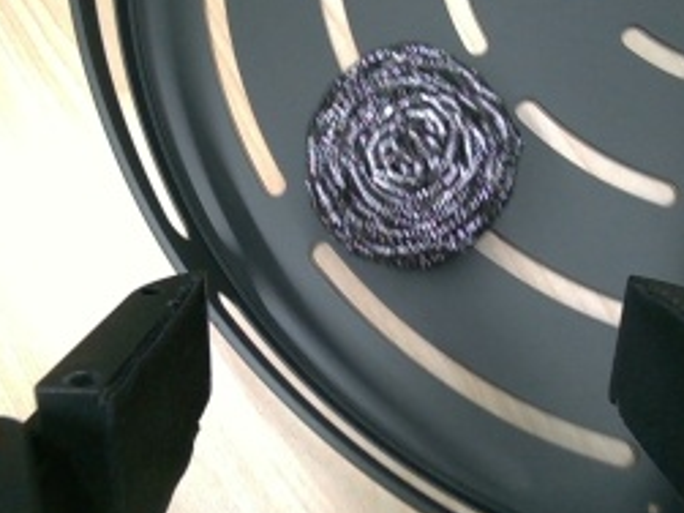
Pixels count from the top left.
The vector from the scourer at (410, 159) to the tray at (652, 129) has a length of 0.09 metres.
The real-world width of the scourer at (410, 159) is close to 0.06 metres.
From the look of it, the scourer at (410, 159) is 0.15 metres from the camera.
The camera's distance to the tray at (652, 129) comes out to 0.19 metres.
